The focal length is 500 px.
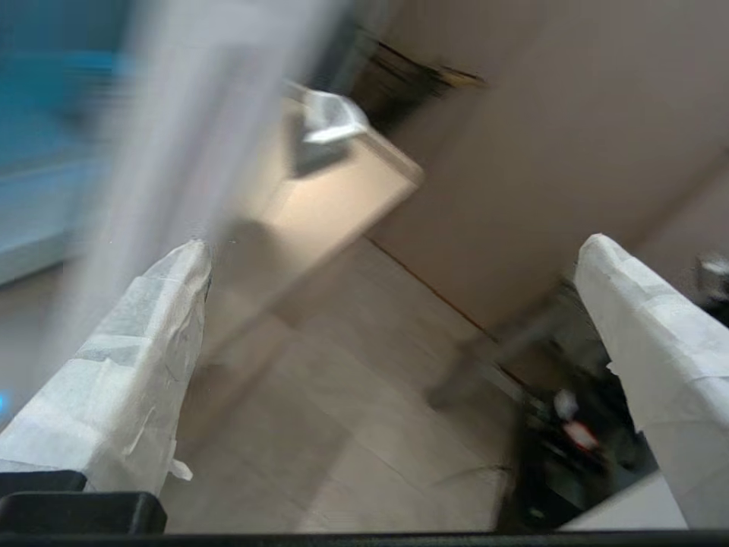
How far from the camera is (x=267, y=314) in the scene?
0.51m

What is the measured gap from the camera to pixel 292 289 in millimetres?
563

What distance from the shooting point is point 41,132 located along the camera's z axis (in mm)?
443

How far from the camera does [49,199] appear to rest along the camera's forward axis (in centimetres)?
39.5

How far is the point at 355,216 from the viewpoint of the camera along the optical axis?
0.76 m

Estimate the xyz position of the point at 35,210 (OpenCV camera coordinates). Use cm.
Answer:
(-25.6, -4.9, 37.9)

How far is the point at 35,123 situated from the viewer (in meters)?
0.45

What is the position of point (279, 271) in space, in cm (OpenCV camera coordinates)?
(-9.8, -0.3, 56.7)

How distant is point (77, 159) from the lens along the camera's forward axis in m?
0.44

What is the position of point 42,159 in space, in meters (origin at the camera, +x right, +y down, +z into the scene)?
(-0.279, -0.099, 0.423)

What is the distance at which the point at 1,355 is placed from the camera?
348 mm

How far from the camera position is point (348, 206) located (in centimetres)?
76.7
